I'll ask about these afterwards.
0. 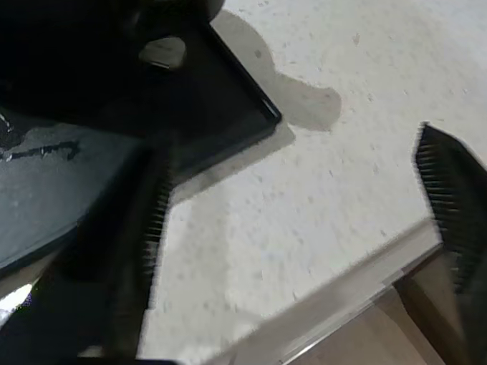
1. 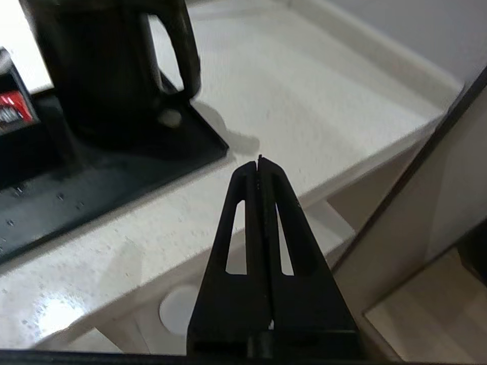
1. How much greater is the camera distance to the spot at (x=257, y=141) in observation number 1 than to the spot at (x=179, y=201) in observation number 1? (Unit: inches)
2.7 inches
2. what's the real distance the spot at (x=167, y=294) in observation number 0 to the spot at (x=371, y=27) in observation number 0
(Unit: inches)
9.7 inches
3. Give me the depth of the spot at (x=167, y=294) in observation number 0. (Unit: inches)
10.3 inches
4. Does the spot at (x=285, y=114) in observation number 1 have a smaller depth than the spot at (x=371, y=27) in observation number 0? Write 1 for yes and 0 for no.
0
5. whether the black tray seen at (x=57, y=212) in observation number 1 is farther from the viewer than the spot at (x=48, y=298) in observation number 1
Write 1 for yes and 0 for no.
1
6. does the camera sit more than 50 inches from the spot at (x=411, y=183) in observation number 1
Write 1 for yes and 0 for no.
0
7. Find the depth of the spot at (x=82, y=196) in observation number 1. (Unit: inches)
14.4 inches
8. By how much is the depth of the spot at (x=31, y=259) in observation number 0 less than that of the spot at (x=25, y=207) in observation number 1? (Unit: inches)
3.6 inches
